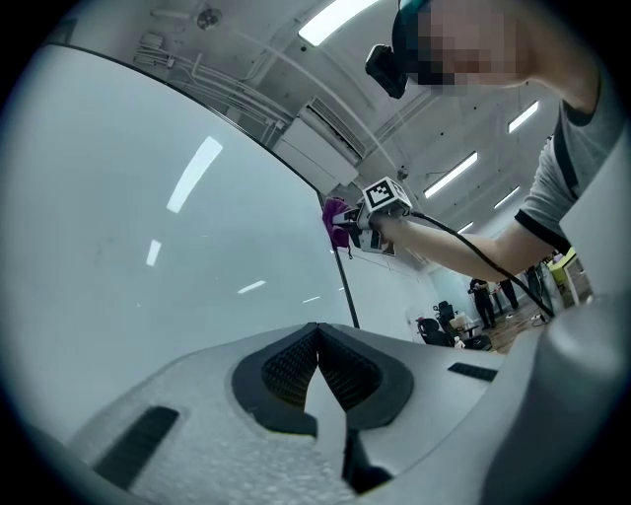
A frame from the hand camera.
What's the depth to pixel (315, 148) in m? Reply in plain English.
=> 1.40m.
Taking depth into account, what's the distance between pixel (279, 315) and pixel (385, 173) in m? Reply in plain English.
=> Best guess: 3.21m.
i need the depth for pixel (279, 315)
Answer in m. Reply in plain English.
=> Approximately 0.18m.
